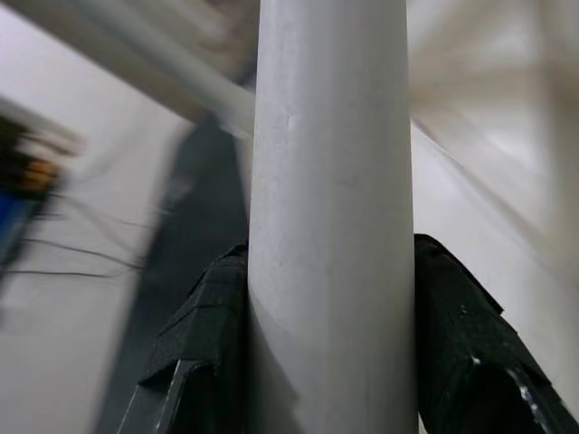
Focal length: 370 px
1. Give me the depth of the surface at 362,182. In metres, please. Return JSON.
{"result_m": 0.067}
2. Check whether the distance from the camera to the surface at 393,216 exceeds 0.037 metres. Return JSON.
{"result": true}
3. Let me check the distance from the surface at 348,192 to the surface at 429,261. In metres, please. Return JSON.
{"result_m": 0.024}
4. Tell me the distance from the viewpoint to the surface at 293,117. In metres, please. Return JSON.
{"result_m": 0.070}
5. Work out how far the surface at 271,50 is from the camera's viewpoint. In metres, please. Return JSON.
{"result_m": 0.077}
6. Say how far the surface at 337,165 is from the surface at 293,117. In metres, please. Return JSON.
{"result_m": 0.013}
7. Please give distance of the surface at 362,182 from the surface at 393,216. In metres, please. Return JSON.
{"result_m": 0.009}
